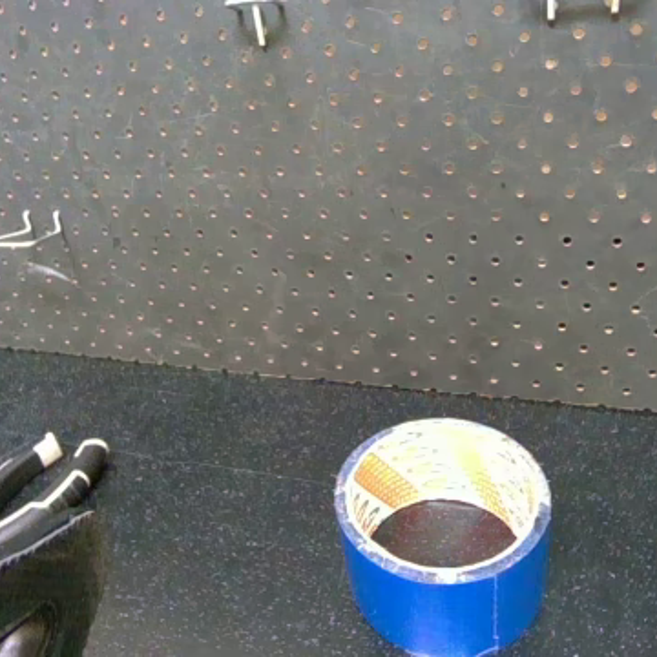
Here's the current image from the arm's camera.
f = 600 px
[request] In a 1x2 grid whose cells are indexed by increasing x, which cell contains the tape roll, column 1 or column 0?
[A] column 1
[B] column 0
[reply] A
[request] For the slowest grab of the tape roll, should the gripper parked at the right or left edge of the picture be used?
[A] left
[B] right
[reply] A
